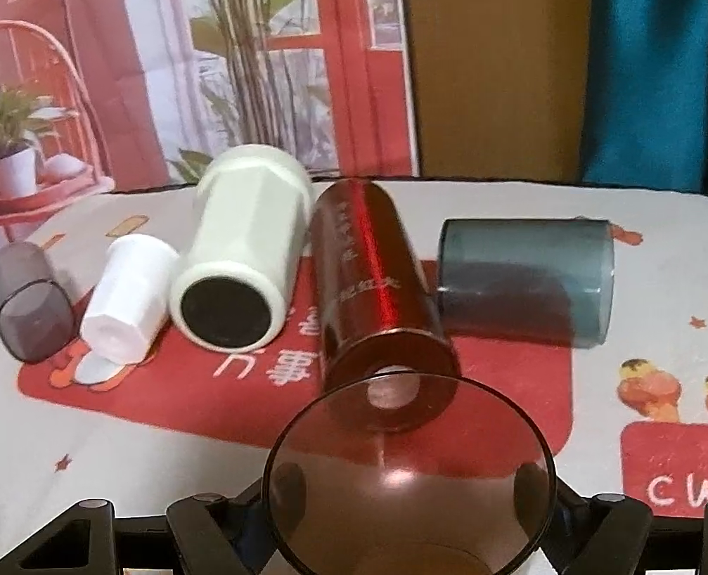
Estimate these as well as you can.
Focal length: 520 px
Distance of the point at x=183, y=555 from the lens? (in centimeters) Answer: 7.1 centimeters
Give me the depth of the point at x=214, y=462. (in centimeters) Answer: 24.1 centimeters
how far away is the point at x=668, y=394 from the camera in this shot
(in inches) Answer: 8.9 inches
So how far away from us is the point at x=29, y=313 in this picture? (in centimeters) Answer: 32.0 centimeters
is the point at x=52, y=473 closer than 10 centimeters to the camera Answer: no
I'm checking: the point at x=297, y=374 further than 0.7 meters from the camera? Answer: no
